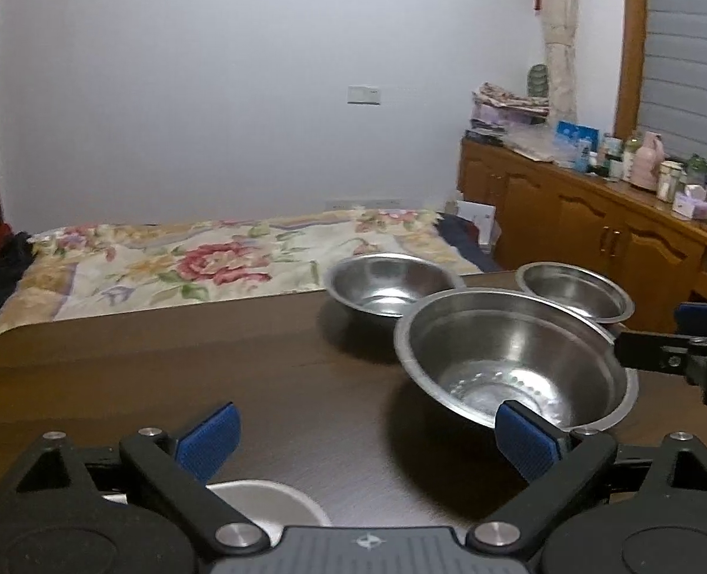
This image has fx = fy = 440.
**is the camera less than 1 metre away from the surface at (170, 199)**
No.

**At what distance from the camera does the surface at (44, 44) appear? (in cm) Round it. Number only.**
140

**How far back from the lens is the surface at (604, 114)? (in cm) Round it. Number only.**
170

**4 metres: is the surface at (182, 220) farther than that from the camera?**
No.

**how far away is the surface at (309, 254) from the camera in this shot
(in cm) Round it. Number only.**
122

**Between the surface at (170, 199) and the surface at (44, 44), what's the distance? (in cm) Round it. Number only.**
105

